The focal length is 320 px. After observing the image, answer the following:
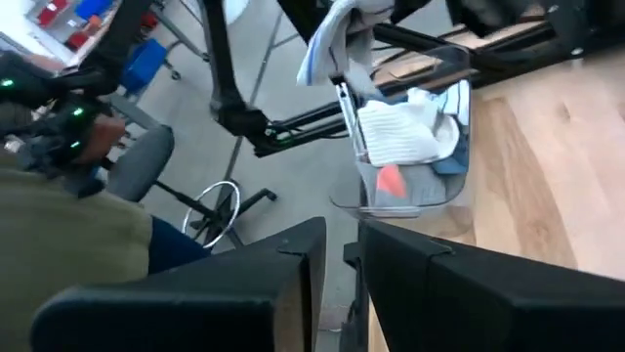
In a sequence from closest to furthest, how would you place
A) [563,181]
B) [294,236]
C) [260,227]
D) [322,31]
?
[294,236] → [322,31] → [563,181] → [260,227]

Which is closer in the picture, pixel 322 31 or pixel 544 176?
pixel 322 31

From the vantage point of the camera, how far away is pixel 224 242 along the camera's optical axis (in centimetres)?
199.7

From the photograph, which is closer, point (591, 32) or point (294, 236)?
point (294, 236)

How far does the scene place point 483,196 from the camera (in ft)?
1.363

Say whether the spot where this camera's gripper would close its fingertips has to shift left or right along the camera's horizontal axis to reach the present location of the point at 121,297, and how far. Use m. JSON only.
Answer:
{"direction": "left", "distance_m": 0.033}

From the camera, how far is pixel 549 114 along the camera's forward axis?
42.5cm

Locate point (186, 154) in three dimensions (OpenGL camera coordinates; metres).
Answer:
(-1.218, 0.217, -3.038)

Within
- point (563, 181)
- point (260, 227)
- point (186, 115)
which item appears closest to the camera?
point (563, 181)

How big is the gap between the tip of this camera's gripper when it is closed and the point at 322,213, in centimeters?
163.9

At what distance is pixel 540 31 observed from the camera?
0.474 meters

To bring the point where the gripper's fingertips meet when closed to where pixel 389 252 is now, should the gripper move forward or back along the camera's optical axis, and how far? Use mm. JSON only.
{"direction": "back", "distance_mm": 28}

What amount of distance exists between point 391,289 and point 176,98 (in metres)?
4.458

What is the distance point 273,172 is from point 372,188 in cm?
178.3

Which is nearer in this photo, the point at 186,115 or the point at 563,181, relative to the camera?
the point at 563,181

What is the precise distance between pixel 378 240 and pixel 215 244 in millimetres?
2048

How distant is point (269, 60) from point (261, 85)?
0.384 metres

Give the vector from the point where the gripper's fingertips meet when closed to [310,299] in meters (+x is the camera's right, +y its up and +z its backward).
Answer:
(-0.011, -0.010, 0.036)

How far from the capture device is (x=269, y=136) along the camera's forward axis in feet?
2.310

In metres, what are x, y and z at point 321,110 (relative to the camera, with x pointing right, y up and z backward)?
(0.019, 0.141, -0.672)

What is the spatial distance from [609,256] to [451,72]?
1.038ft

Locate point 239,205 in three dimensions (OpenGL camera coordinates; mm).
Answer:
(-461, -178, -2001)

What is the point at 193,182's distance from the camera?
266.4cm

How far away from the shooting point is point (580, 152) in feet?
1.242

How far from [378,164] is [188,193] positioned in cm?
246.4

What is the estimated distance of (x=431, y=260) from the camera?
0.061m

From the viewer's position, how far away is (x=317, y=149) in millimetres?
2051
